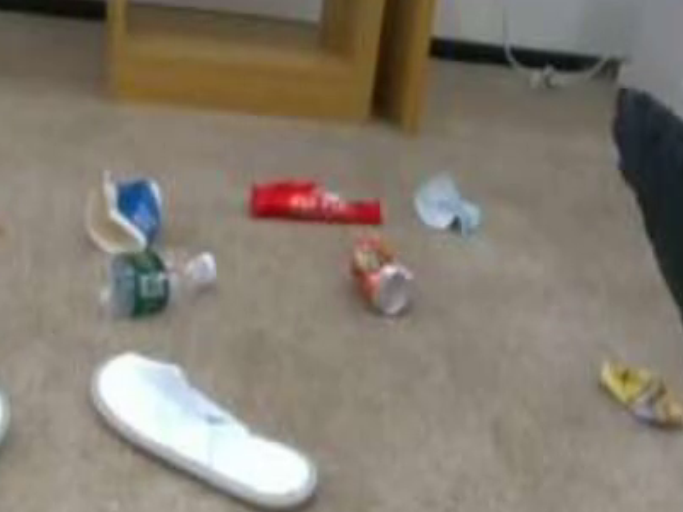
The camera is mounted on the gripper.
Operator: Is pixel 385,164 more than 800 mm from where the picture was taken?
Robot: yes
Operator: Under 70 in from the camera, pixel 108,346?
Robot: yes
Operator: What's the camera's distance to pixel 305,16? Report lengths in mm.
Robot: about 2370 mm
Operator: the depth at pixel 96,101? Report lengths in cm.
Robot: about 168 cm
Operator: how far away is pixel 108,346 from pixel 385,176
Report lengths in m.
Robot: about 0.78 m
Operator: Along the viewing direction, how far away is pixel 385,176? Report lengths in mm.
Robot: about 1646 mm
